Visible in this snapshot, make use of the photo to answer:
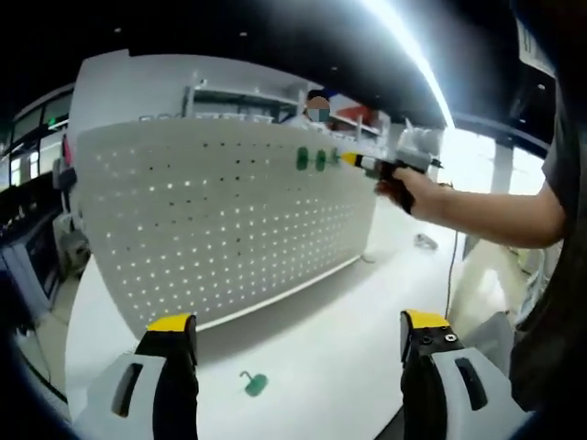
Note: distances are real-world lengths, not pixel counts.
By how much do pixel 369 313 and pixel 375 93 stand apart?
4.368m

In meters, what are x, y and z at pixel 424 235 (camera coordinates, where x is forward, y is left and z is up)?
(0.785, -0.609, -0.052)

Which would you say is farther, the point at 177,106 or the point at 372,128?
the point at 372,128

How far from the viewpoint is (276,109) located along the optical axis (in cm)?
278.9

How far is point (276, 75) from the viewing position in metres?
2.576

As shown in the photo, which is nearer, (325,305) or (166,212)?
(166,212)

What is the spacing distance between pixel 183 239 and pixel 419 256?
0.808 metres

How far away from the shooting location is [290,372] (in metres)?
0.259

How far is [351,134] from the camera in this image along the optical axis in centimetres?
375.3

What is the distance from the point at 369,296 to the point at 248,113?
2922 mm

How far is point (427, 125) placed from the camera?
161.02 inches

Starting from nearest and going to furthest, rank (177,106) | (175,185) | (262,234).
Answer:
(175,185) → (262,234) → (177,106)

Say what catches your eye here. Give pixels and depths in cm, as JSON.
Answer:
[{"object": "upright white pegboard", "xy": [220, 220], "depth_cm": 28.5}, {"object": "green hook", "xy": [253, 383], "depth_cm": 22.7}, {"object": "white table", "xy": [367, 339], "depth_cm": 33.0}]

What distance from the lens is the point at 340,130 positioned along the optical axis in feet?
12.098

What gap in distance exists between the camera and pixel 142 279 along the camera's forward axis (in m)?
0.219

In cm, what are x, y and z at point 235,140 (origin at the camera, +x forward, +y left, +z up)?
(25.6, 8.9, 12.2)

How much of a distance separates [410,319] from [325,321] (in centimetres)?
33.6

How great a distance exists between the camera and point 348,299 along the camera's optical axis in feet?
1.482
